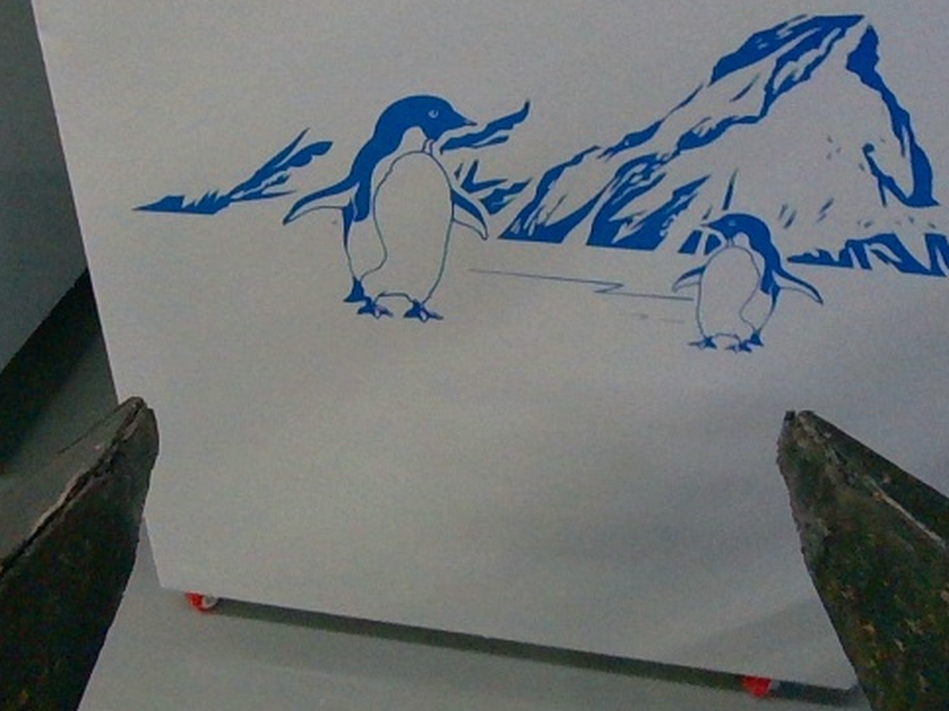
[request] How far away from the viewer does the white chest fridge near (x=535, y=140) sit? Reply in plain English.
[reply] Relative to the camera, the white chest fridge near (x=535, y=140) sits at a depth of 34.5 centimeters.
[request] You're trying to reach the white chest fridge near (x=535, y=140). Move left or right? Reply in plain English.
[reply] To center on the white chest fridge near (x=535, y=140), the arm must translate right.
